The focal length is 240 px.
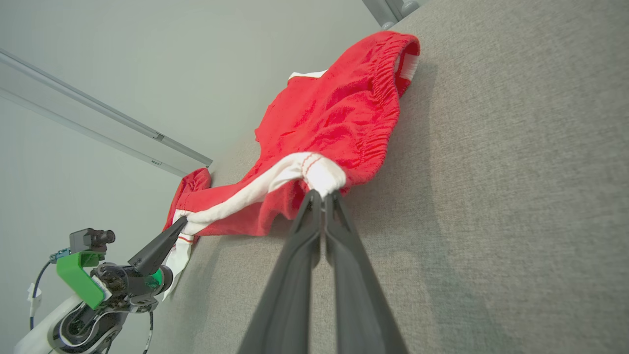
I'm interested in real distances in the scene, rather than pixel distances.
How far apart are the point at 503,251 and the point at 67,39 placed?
1.09 metres

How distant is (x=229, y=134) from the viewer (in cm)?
97.5

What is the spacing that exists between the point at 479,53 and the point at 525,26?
0.091ft

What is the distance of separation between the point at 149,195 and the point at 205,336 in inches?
33.69

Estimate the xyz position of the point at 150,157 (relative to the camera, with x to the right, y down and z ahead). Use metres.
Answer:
(-0.673, -0.076, 0.983)

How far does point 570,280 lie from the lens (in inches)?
3.61

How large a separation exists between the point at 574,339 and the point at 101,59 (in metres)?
1.09

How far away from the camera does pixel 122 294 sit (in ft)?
0.89

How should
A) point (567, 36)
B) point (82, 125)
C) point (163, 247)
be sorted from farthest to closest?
point (82, 125) > point (163, 247) > point (567, 36)

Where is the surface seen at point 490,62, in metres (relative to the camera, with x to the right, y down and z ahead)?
(0.113, -0.073, 0.153)

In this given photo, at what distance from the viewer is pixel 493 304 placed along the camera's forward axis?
0.11 m

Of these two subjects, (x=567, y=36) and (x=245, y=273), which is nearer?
(x=567, y=36)

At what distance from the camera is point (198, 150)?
1093mm

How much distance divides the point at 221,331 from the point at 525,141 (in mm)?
308

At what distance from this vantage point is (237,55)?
674 millimetres

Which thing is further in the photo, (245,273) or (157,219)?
(157,219)

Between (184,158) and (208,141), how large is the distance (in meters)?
0.16

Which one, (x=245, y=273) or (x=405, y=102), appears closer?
(x=405, y=102)

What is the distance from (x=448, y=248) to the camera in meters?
0.13

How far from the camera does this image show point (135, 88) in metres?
0.82

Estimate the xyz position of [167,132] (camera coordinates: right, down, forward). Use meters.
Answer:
(-0.615, -0.183, 1.004)

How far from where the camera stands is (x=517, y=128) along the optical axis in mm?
127

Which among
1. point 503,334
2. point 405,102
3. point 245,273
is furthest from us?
point 245,273
